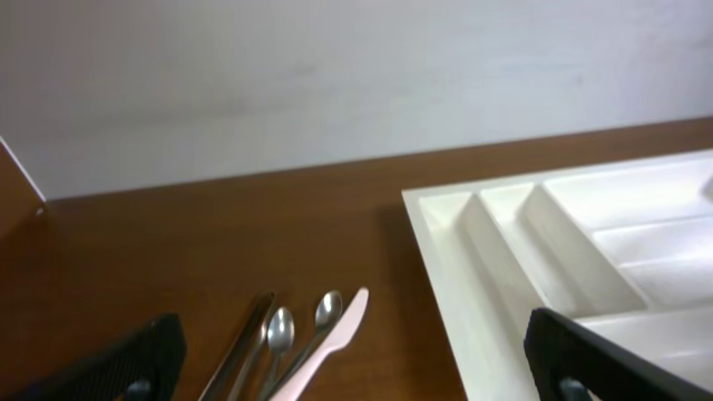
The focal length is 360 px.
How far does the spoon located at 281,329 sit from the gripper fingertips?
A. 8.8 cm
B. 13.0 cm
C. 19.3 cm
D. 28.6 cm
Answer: D.
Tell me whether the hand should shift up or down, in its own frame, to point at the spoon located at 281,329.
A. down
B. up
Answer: A.
